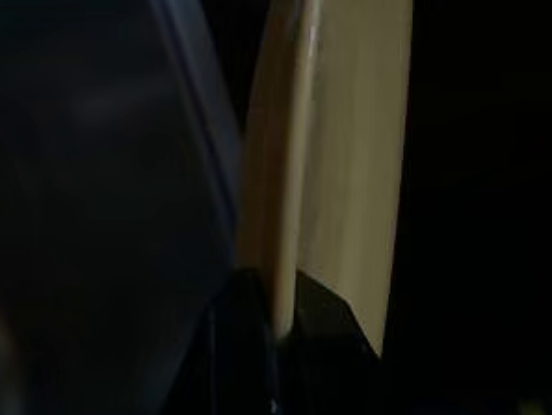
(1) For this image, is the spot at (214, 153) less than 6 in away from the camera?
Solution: no
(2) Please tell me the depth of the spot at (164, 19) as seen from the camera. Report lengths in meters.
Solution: 0.373 m
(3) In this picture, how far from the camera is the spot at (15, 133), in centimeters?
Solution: 40.6 cm
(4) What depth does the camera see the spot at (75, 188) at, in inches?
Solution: 16.1 in
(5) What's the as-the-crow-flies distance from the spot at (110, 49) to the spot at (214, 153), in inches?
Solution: 3.0 in
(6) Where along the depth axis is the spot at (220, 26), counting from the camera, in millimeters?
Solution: 381 mm
